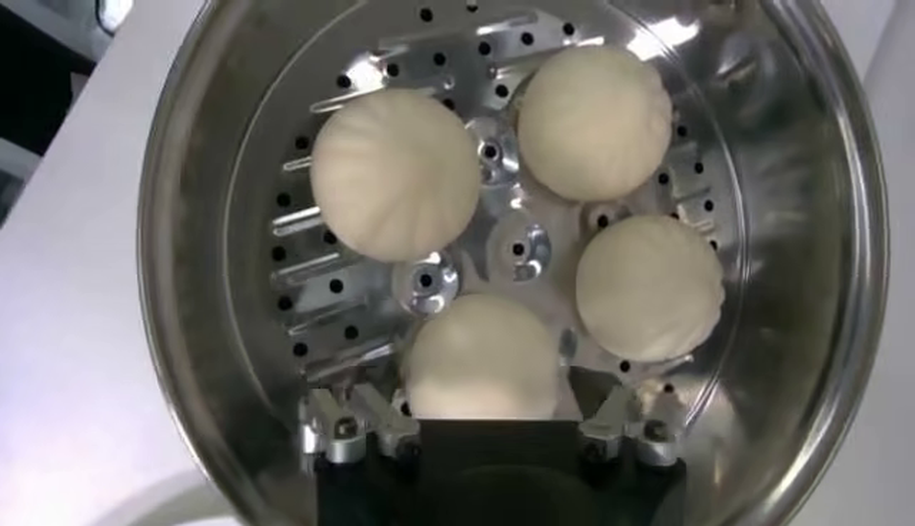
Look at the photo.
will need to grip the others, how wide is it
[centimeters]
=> 6.9
